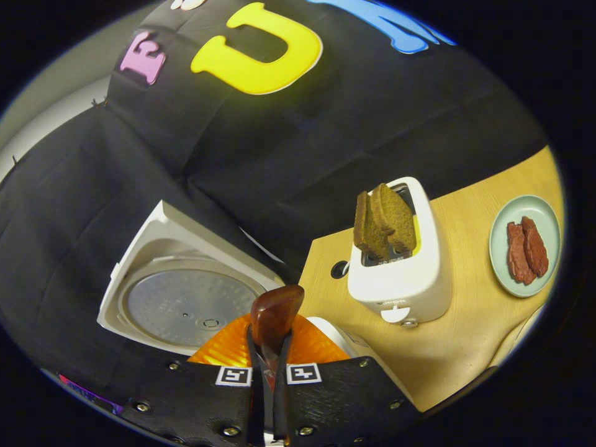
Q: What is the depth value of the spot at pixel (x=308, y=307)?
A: 473 mm
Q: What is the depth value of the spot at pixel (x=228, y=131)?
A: 476 mm
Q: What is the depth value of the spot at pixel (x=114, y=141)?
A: 404 mm
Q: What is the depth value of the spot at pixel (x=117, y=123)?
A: 370 mm
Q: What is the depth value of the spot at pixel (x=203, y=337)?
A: 220 mm
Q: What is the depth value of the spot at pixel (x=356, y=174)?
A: 475 mm
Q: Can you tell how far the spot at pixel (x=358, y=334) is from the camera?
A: 322 mm
